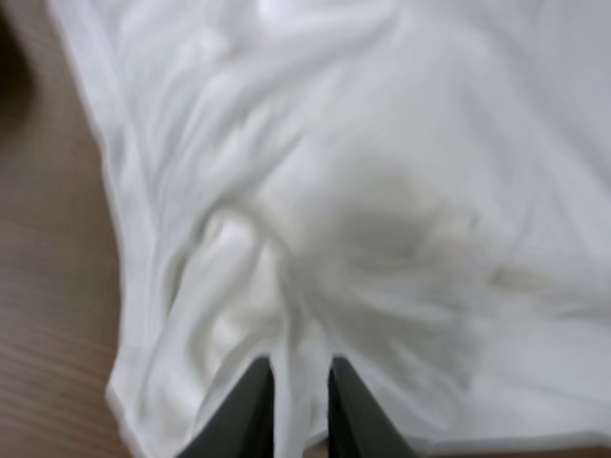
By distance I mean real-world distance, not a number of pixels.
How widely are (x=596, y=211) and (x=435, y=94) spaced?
142 mm

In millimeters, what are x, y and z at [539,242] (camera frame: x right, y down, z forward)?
(152, 9, 267)

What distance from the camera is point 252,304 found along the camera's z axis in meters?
0.232

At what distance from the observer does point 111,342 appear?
21.9 centimetres

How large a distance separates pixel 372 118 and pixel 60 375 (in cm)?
21.6

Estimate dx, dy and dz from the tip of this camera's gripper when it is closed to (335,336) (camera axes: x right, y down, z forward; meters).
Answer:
(0.019, 0.030, 0.151)

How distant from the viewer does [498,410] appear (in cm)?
28.7

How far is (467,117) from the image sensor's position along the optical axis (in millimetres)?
239

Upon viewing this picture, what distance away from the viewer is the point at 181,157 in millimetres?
209

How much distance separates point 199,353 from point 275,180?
106 mm

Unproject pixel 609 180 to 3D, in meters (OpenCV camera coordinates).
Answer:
(0.200, -0.032, 0.270)

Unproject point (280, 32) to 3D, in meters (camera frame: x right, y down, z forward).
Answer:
(-0.013, -0.099, 0.208)

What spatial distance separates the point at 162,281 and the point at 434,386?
0.609ft

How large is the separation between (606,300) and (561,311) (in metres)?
0.037

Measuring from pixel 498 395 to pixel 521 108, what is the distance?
0.191 m

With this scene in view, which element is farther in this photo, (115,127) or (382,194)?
(382,194)

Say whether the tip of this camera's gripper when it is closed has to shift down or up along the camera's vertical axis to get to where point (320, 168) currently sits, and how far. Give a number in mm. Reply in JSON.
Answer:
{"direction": "up", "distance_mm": 67}

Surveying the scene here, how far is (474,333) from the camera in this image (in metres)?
0.270

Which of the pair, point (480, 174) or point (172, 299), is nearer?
point (172, 299)

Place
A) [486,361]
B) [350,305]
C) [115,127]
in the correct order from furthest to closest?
1. [486,361]
2. [350,305]
3. [115,127]

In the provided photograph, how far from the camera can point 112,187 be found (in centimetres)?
20.4

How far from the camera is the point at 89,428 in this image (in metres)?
0.225

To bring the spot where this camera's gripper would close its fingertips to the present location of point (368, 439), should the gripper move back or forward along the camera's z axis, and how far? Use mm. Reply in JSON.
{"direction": "back", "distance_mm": 36}

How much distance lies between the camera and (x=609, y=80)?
0.837 feet

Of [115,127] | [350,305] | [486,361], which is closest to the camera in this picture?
[115,127]

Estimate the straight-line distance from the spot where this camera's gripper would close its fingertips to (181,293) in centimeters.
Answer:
14.3
